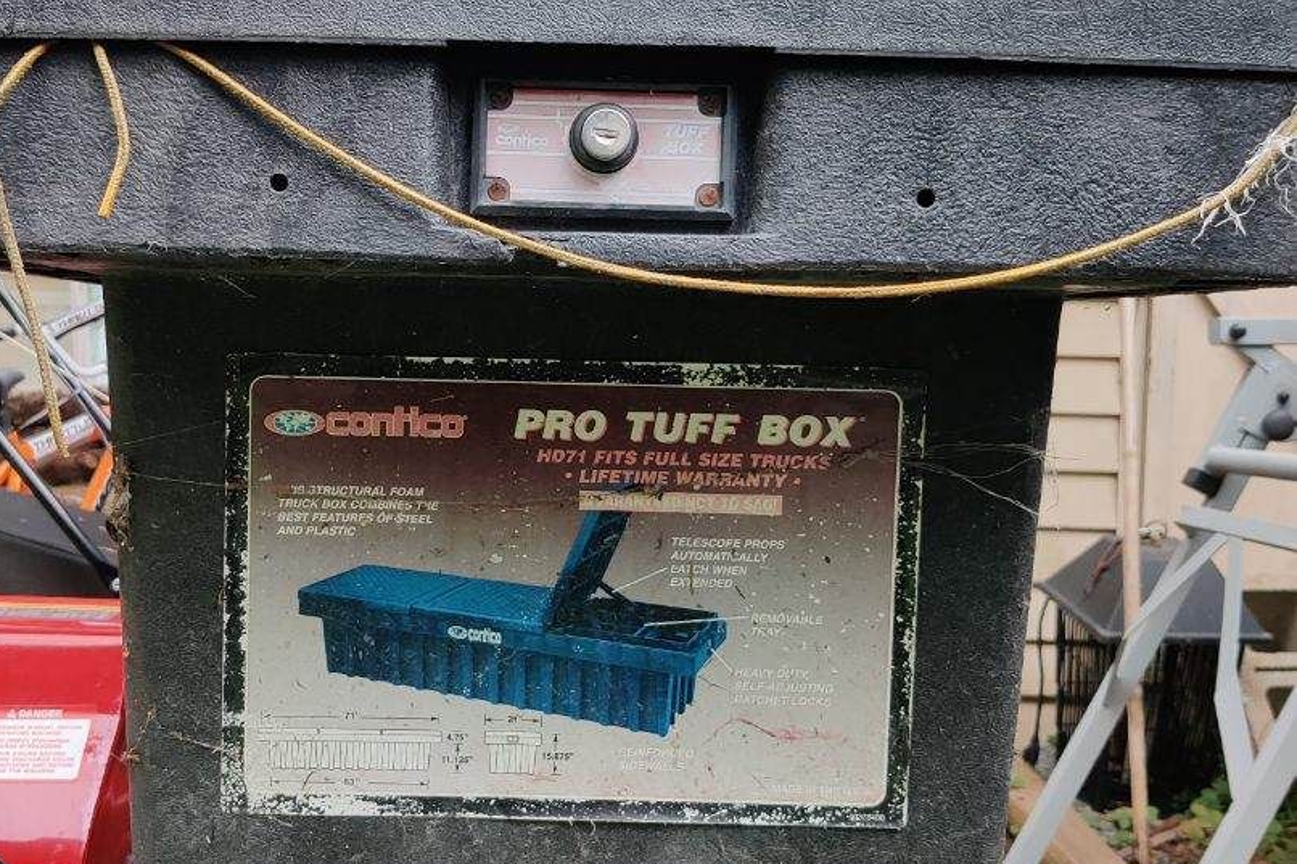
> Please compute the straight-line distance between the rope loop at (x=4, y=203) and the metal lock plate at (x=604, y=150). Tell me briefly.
Close to 19.5 centimetres.
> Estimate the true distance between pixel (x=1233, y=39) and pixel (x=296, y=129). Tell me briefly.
Somewhere around 30.5 centimetres.
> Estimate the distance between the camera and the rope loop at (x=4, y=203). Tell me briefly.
It's 62.2 centimetres away.
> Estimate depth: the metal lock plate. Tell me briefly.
Roughly 63.3 centimetres from the viewpoint.
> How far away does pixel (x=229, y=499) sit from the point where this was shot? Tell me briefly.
That's 68.8 centimetres.
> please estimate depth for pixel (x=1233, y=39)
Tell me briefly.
Depth: 62.6 centimetres.
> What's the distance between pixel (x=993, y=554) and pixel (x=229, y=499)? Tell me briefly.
Close to 27.4 centimetres.
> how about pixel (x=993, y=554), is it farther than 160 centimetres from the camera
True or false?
false
